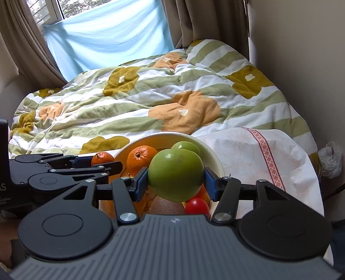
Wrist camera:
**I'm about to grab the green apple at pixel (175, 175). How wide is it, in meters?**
0.044 meters

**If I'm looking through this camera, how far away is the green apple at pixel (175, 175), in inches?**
4.6 inches

